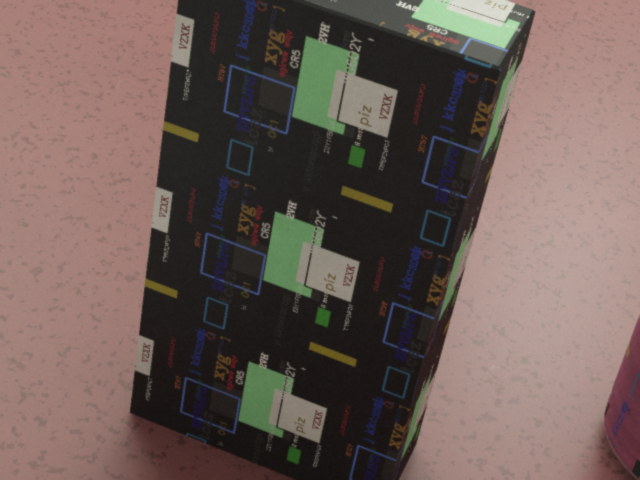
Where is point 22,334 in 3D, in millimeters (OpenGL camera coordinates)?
(-109, -35, -600)

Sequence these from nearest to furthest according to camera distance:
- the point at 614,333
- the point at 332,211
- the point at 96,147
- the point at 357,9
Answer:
1. the point at 357,9
2. the point at 332,211
3. the point at 614,333
4. the point at 96,147

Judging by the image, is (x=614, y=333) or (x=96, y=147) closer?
(x=614, y=333)

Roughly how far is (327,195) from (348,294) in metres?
0.04

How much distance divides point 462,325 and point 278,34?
211mm

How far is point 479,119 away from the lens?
17.97 inches

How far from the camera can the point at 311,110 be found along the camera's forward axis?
1.561 feet

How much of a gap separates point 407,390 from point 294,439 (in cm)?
5.2

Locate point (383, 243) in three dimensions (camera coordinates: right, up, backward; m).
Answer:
(0.019, -0.001, -0.493)

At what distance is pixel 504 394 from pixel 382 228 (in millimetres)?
149

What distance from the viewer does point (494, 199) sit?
28.03 inches

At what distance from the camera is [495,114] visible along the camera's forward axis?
46.9 cm

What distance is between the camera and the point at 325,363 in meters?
0.53

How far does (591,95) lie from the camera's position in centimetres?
79.1

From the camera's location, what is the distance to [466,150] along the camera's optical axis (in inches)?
18.26

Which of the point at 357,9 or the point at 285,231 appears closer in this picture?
the point at 357,9

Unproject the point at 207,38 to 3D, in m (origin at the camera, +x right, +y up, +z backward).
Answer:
(-0.033, 0.059, -0.475)

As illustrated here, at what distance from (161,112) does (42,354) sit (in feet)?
0.55

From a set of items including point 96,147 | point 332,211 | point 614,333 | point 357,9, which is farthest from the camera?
point 96,147

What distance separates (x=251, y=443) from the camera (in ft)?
1.84

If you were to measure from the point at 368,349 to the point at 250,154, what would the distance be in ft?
0.25

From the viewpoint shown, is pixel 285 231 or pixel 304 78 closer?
pixel 304 78

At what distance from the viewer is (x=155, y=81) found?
0.74 metres
